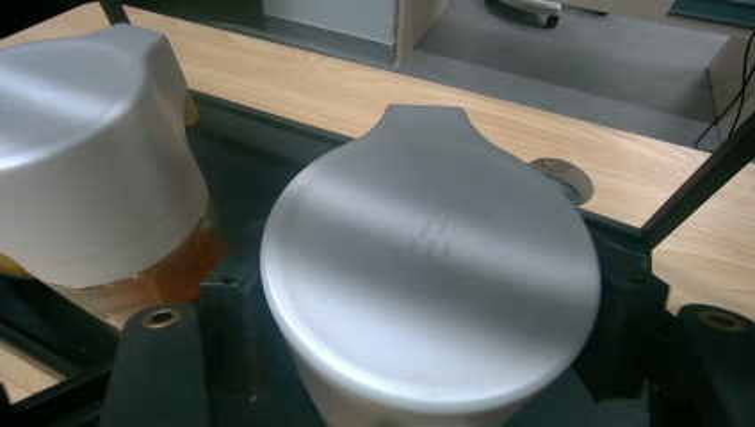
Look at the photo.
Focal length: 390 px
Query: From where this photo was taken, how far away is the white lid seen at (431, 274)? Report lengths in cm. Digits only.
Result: 6.8
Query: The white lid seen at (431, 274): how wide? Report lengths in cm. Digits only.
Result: 6.1
